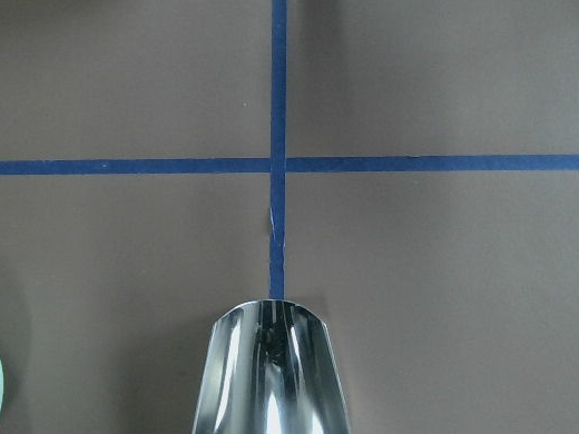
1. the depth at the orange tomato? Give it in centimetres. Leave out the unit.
Not in the image.
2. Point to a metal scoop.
(272, 412)
